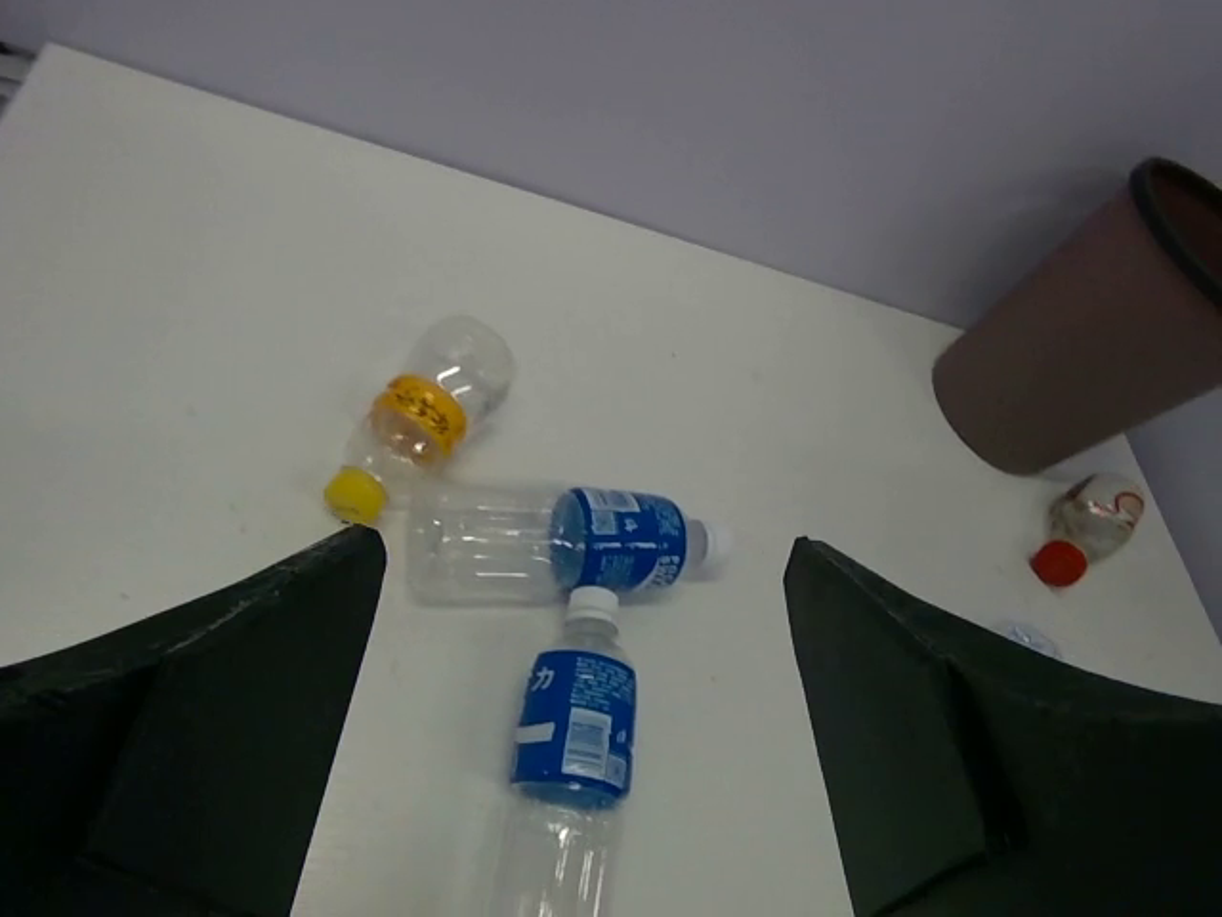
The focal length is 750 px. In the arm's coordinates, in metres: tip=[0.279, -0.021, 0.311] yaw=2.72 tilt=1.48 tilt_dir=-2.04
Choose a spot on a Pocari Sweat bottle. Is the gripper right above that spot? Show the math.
Pocari Sweat bottle: at (569, 778)
Spot straight below the gripper: (362, 796)
Error right in the image ≈ 0.090 m
Error up in the image ≈ 0.007 m
Image right, in the arm's axes = (cos(yaw), sin(yaw)) = (cos(2.72), sin(2.72)) = (-0.912, 0.409)
Image up, in the arm's axes = (-sin(yaw), cos(yaw)) = (-0.409, -0.912)
Move = error right × image right + error up × image up = 0.090 × (-0.912, 0.409) + 0.007 × (-0.409, -0.912) = (-0.085, 0.030) m
Goal = tip + move = (0.279, -0.021) + (-0.085, 0.030) = (0.194, 0.009) m
Distance to move = √((-0.085)² + 0.030²) = 0.090 m
Lined up (within 0.02 m)? 0.090 ≥ 0.02, so no
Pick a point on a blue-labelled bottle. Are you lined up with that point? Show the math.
Blue-labelled bottle: at (527, 543)
Spot straight below the gripper: (362, 796)
Error right in the image ≈ 0.075 m
Error up in the image ≈ 0.158 m
Image right, in the arm's axes = (cos(yaw), sin(yaw)) = (cos(2.72), sin(2.72)) = (-0.912, 0.409)
Image up, in the arm's axes = (-sin(yaw), cos(yaw)) = (-0.409, -0.912)
Move = error right × image right + error up × image up = 0.075 × (-0.912, 0.409) + 0.158 × (-0.409, -0.912) = (-0.133, -0.113) m
Goal = tip + move = (0.279, -0.021) + (-0.133, -0.113) = (0.146, -0.134) m
Distance to move = √((-0.133)² + (-0.113)²) = 0.175 m
Lined up (within 0.02 m)? 0.175 ≥ 0.02, so no
